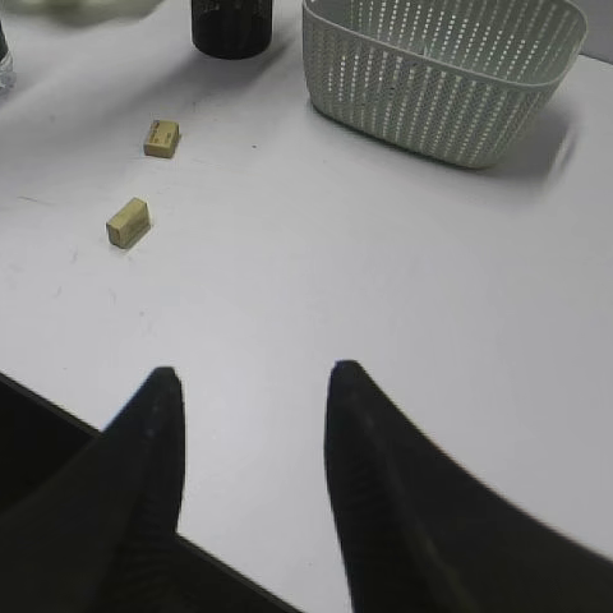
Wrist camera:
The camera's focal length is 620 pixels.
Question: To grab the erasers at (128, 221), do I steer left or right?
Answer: left

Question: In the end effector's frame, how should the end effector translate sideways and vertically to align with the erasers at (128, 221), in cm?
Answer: 8.5 cm left, 6.7 cm down

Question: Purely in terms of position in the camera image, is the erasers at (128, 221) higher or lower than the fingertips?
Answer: higher

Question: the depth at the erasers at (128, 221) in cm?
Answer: 43.3 cm

